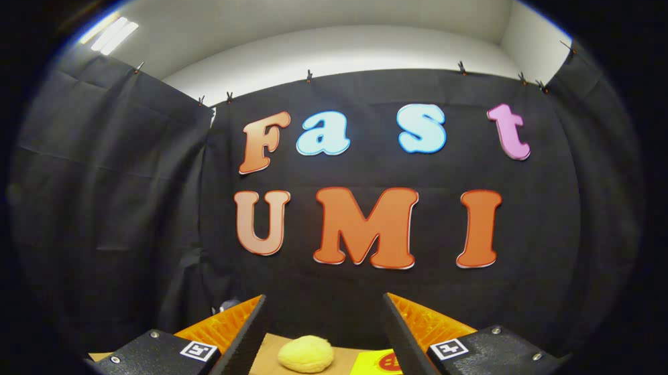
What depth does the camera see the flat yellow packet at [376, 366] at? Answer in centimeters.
40.9 centimeters.

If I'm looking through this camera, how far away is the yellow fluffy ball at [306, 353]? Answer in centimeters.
Depth: 44.3 centimeters.

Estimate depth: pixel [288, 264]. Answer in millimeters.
Roughly 858 millimeters.

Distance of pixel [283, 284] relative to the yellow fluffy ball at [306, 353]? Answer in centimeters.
Somewhere around 42.8 centimeters.

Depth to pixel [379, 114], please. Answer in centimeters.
The camera is 90.6 centimeters from pixel [379, 114].

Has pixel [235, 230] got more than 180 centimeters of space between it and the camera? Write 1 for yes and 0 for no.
0

